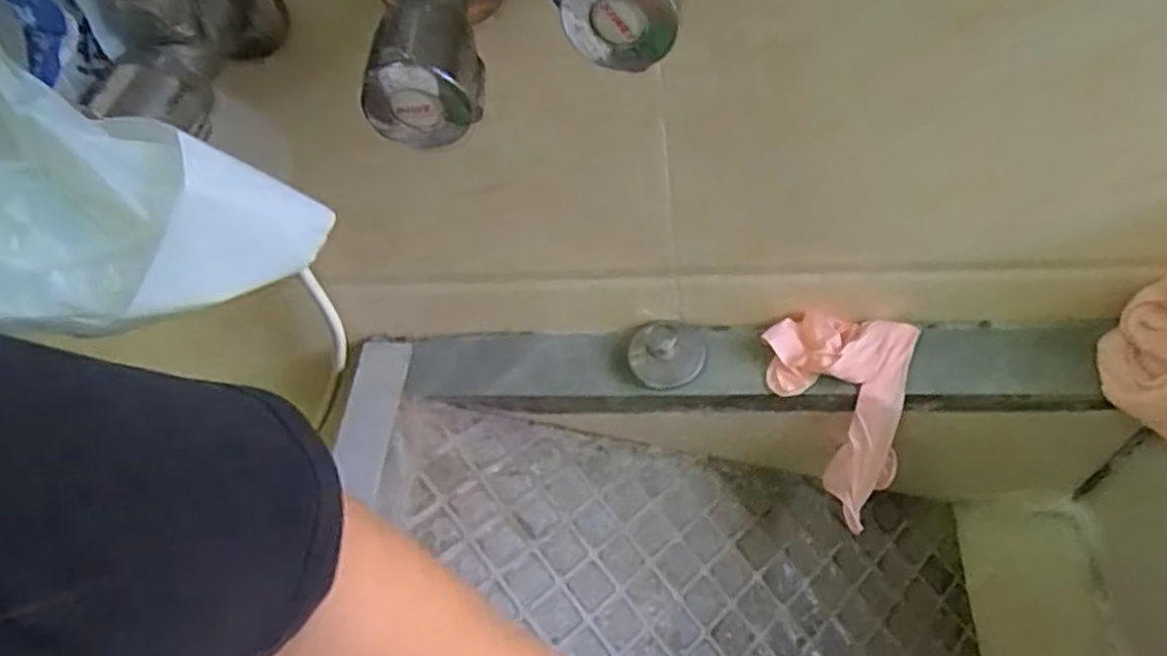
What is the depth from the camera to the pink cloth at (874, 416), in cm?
45.2
